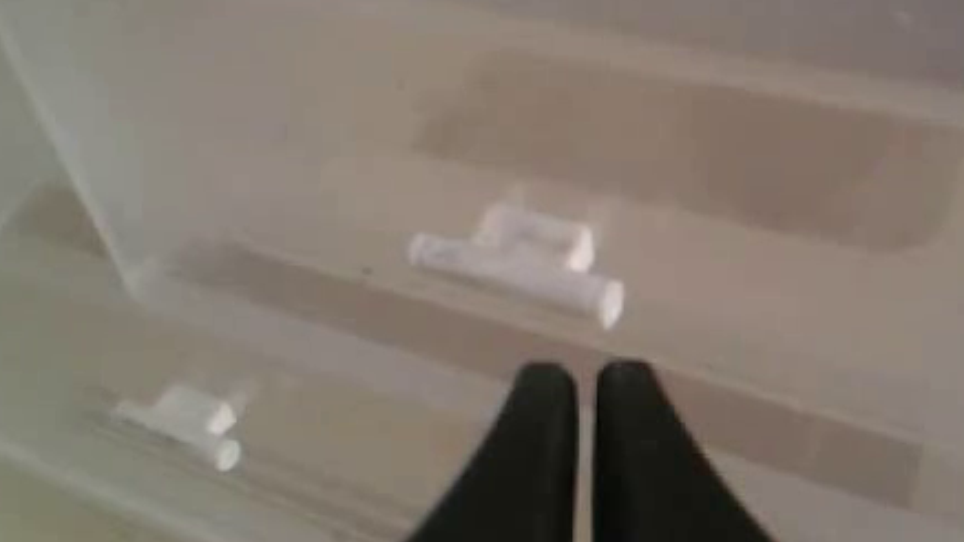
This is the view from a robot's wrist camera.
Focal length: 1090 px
Prompt: What left/right and up/down correction puts the white tab handle @ (520, 257) dead ahead of the jaws? Round it.
Response: 1 cm to the left and 1 cm up to line up with the white tab handle @ (520, 257).

